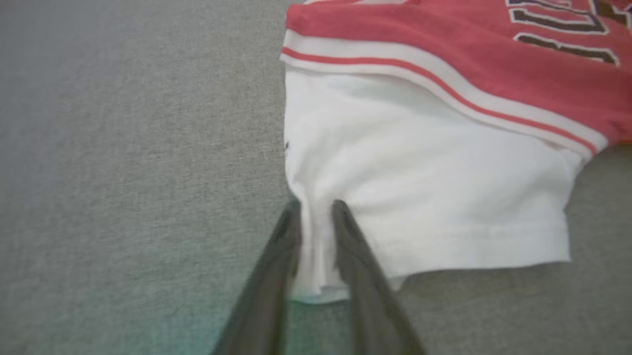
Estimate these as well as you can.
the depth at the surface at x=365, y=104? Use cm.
12 centimeters.

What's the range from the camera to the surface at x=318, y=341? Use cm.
8 centimeters.

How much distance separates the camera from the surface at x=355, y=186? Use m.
0.10 meters.

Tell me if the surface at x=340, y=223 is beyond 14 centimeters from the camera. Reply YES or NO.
NO.

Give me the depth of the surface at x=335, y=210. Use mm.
96 millimeters.

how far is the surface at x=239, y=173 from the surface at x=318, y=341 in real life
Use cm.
7 centimeters.

